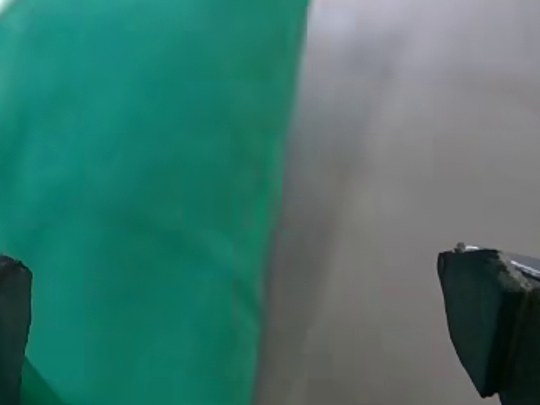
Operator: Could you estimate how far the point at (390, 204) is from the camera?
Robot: 157 mm.
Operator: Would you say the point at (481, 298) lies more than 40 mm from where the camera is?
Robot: Yes.
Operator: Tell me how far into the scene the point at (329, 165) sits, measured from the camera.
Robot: 170 mm.
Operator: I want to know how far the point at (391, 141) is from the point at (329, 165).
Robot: 17 mm.
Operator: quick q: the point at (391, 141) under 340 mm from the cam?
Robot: Yes.
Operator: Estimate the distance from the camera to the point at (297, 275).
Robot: 152 mm.
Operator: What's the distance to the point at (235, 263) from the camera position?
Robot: 154 mm.
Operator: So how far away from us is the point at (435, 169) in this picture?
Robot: 159 mm.
